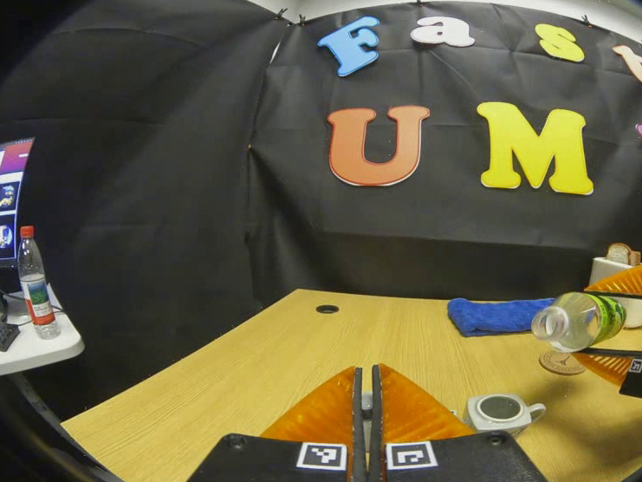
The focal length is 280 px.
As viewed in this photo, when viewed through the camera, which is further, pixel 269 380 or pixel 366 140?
pixel 366 140

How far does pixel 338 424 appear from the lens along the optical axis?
0.086 m

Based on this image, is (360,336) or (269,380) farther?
(360,336)

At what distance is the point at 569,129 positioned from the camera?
48.1cm

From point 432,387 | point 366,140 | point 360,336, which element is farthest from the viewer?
point 366,140

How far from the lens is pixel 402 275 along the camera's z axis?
0.728 meters

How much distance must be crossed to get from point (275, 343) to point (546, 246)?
0.693 meters

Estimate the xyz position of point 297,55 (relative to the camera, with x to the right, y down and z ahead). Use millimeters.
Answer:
(-134, -854, 885)

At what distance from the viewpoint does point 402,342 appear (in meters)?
0.443

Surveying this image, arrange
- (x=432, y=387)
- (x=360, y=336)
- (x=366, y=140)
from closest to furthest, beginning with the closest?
(x=432, y=387) → (x=360, y=336) → (x=366, y=140)

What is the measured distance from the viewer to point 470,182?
2.114 ft

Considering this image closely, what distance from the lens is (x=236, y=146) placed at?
2.832 ft

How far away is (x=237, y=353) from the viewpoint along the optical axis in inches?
15.65

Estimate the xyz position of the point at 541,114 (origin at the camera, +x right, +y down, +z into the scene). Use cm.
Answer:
(60.3, -43.1, 52.5)

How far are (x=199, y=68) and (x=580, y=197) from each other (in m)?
1.256

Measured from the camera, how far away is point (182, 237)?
75.7cm

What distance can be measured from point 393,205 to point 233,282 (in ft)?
1.897

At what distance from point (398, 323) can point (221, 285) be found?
0.584 m

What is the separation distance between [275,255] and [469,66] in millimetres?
973

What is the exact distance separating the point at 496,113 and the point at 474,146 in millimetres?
152

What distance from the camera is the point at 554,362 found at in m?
0.271

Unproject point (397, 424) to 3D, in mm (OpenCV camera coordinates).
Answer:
(26, 81, 82)
